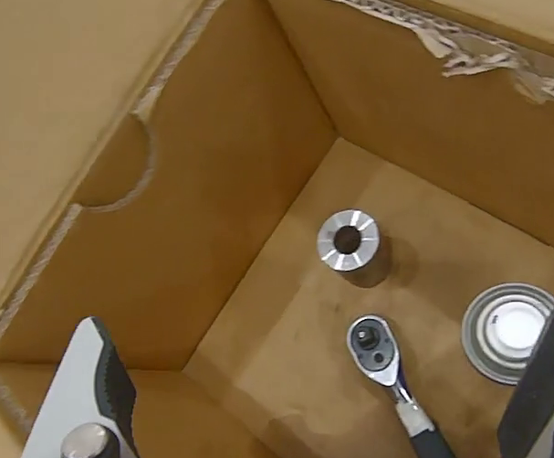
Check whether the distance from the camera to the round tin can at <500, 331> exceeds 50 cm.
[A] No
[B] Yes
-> A
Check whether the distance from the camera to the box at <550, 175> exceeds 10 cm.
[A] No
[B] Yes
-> B
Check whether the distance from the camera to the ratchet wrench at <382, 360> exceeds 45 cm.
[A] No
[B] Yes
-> A
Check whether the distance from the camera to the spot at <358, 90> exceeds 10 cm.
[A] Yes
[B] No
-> A
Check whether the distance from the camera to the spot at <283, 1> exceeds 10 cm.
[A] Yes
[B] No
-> A
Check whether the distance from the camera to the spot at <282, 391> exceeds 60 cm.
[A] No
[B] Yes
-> A
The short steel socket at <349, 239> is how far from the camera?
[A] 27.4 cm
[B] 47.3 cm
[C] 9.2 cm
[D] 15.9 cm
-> A
